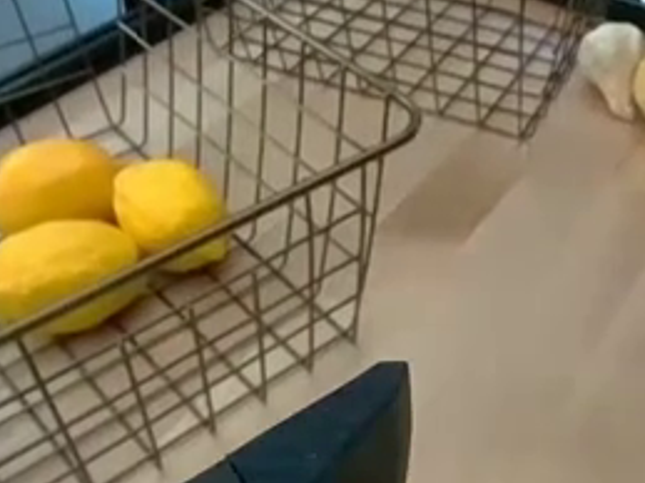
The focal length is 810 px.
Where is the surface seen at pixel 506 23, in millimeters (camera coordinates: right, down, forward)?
(143, -170, 618)

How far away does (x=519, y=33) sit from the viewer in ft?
1.978

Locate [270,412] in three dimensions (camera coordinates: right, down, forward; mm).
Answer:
(-21, 76, 369)

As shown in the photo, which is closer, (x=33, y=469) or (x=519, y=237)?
(x=33, y=469)

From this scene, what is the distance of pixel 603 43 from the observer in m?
0.514

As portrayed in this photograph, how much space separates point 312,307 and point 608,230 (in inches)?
6.77

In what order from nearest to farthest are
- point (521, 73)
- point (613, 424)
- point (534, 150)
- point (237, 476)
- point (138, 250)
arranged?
point (237, 476) → point (613, 424) → point (138, 250) → point (534, 150) → point (521, 73)

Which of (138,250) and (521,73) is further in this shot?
(521,73)

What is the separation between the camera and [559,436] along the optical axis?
0.339 metres

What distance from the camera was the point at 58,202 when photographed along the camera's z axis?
1.413ft

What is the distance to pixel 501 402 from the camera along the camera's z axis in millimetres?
358

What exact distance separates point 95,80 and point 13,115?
0.058 meters

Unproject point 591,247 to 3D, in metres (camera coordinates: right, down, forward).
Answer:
(0.148, 0.003, 0.427)

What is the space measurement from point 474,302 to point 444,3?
32.8 centimetres

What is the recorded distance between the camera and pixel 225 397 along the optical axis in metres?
0.377

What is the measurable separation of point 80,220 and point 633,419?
0.892ft

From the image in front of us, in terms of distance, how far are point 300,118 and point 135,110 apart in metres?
0.103

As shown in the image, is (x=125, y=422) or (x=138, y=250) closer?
(x=125, y=422)

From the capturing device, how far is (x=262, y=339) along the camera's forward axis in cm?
37.6

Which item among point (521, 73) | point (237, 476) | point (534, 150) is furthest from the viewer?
point (521, 73)

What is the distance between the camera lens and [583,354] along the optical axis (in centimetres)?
37.2

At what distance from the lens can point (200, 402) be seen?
37.7 centimetres

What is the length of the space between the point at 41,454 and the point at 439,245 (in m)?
0.212
